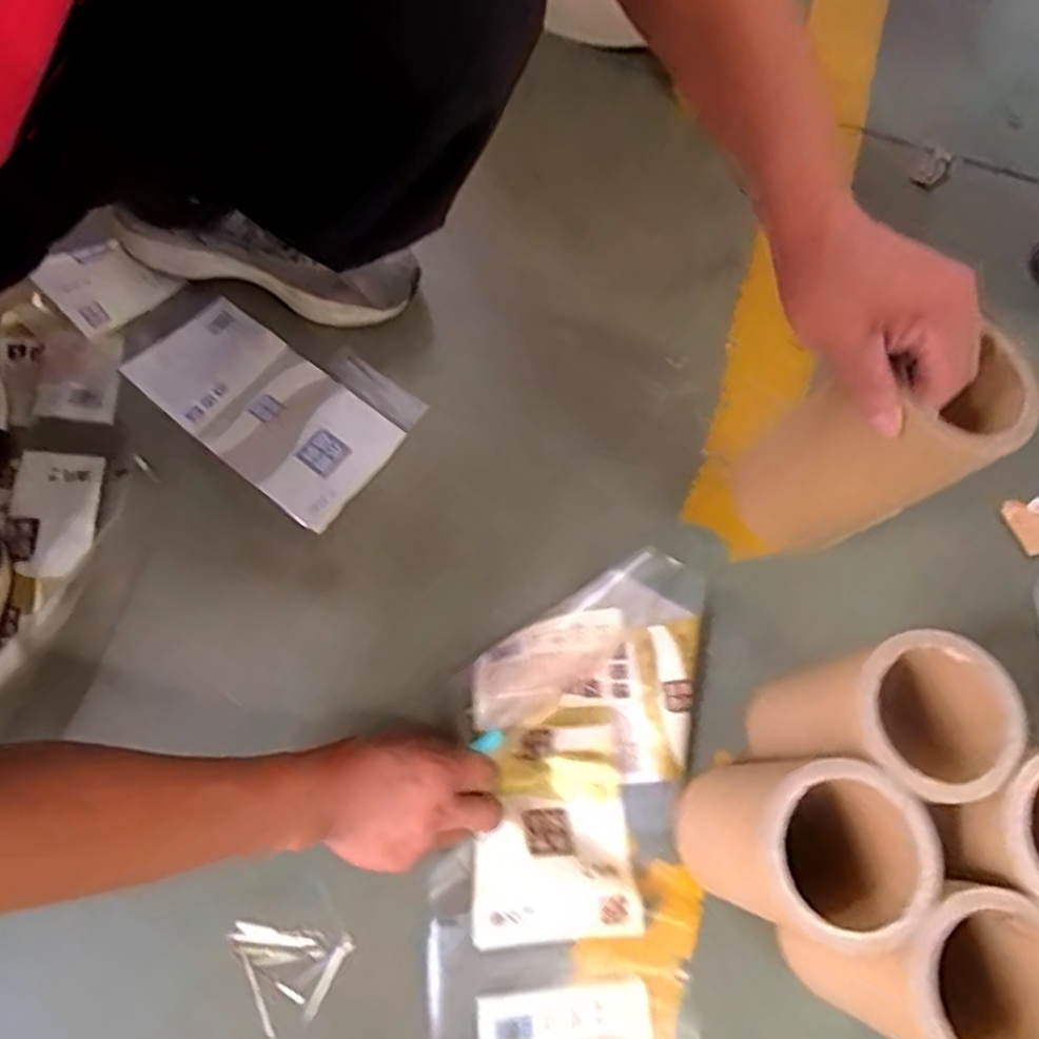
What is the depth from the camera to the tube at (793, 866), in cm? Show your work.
Opposite edges: (680, 854), (944, 856)
True span parallel to the image plane ≈ 16.9 cm
Apparent span = √((944 - 680)² + (856 - 854)²) = 264 px
Focal length ≈ 750 px
Distance from the camera = focal length × true span / apparent span = 750 × 16.9 / 264 = 48.0 cm
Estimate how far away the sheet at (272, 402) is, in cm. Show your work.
Opposite edges: (183, 323), (373, 477)
True span parallel to the image plane ≈ 21.9 cm
Apparent span = √((373 - 183)² + (477 - 323)²) = 245 px
Distance from the camera = focal length × true span / apparent span = 750 × 21.9 / 245 = 67.0 cm
